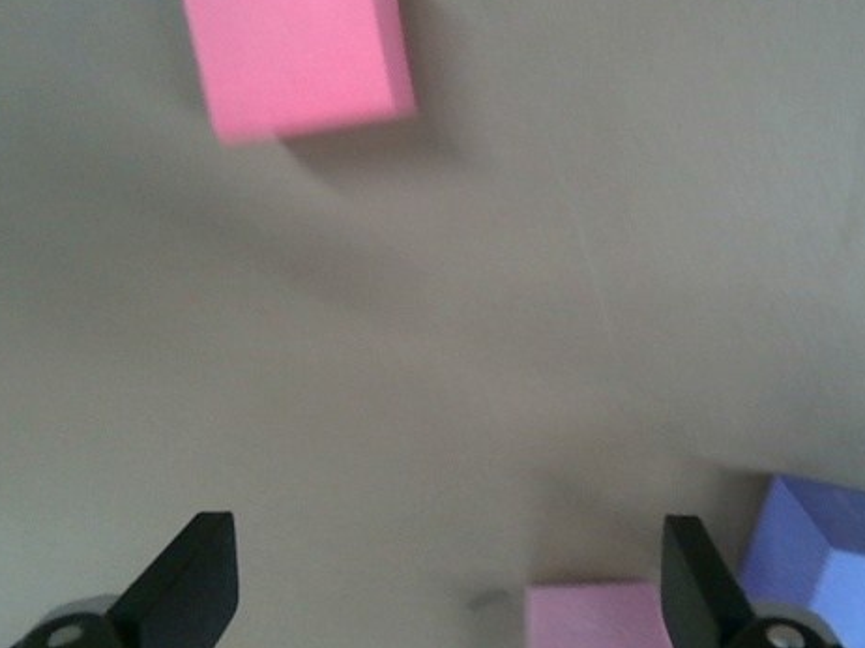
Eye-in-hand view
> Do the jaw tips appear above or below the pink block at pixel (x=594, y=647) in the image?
above
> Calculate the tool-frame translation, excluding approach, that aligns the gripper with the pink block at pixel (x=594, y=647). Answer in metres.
right by 0.053 m / down by 0.107 m
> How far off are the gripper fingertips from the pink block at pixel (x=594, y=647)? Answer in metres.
0.181 m
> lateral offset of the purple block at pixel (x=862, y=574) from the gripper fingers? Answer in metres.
right by 0.151 m
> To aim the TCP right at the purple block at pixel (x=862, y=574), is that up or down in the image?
down
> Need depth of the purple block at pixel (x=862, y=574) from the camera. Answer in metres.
0.276 m
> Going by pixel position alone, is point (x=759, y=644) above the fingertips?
no
